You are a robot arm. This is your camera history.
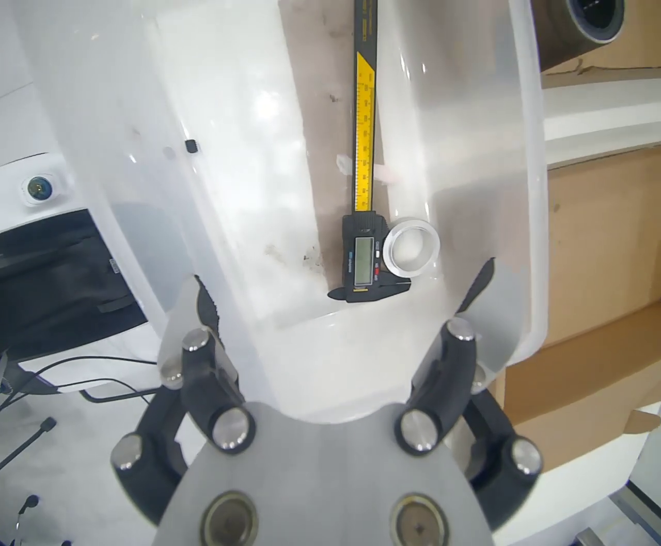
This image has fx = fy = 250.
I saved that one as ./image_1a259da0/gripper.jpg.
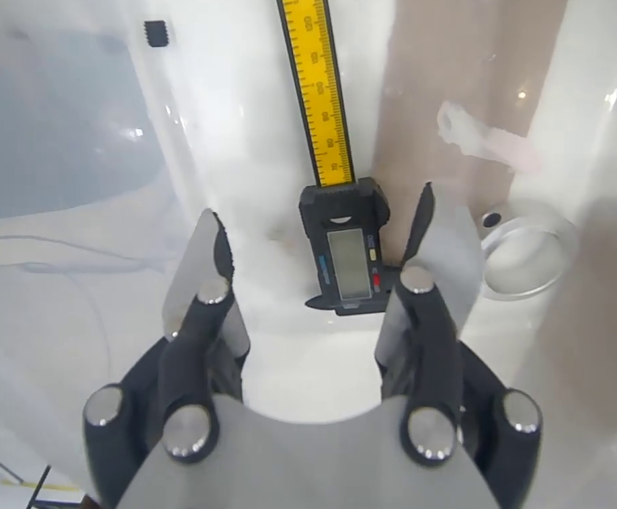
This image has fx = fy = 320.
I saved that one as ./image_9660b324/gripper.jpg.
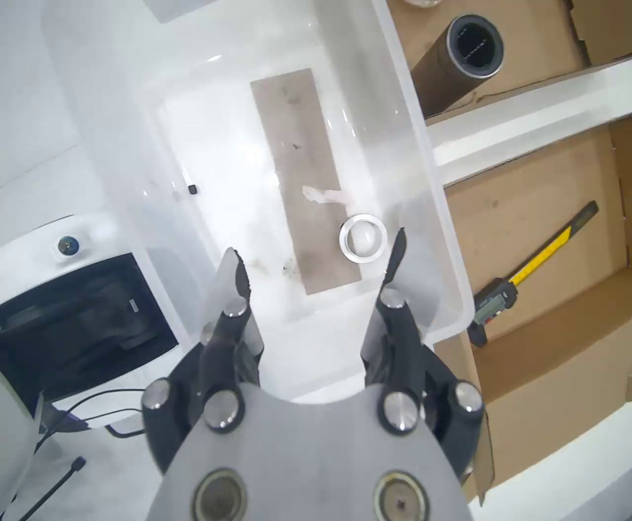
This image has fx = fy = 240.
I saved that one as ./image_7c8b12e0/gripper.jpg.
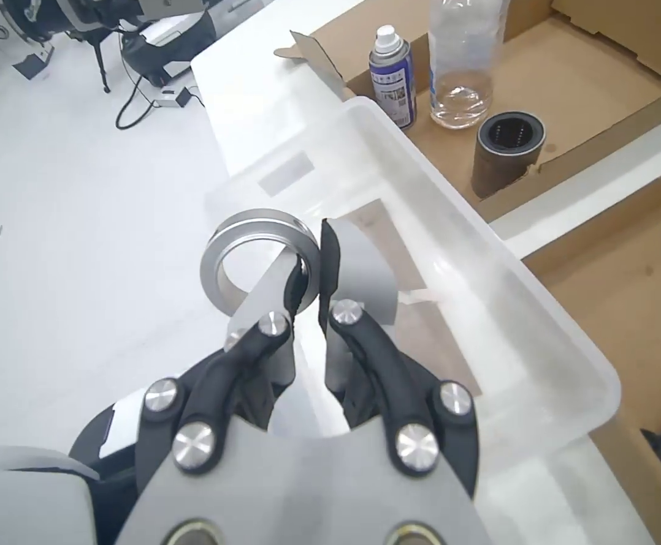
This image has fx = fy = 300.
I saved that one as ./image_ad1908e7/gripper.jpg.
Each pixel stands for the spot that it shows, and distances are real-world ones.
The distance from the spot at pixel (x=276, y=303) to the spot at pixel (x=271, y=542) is 0.060 m.
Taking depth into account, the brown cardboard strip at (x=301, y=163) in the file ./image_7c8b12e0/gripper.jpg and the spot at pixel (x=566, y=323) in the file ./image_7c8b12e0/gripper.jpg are 0.359 m apart.
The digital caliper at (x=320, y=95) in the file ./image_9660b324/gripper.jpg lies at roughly 0.100 m from the camera.
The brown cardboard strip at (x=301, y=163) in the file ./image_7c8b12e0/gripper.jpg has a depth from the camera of 0.231 m.
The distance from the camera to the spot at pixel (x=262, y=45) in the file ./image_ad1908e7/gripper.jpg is 0.542 m.
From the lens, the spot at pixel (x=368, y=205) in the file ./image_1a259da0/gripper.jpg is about 0.193 m away.
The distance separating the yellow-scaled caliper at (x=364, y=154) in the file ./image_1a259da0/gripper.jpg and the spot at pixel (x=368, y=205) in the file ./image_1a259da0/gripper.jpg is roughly 0.037 m.
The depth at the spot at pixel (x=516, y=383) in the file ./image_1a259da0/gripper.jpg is 0.243 m.
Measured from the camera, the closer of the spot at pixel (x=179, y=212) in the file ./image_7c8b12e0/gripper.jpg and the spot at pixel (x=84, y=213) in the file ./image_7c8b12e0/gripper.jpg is the spot at pixel (x=179, y=212) in the file ./image_7c8b12e0/gripper.jpg.
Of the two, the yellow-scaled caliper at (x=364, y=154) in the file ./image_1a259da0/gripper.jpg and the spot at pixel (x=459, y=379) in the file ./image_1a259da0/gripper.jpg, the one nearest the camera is the spot at pixel (x=459, y=379) in the file ./image_1a259da0/gripper.jpg.
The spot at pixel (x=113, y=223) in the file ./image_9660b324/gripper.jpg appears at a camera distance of 0.155 m.
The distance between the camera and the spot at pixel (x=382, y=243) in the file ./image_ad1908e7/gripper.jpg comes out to 0.318 m.
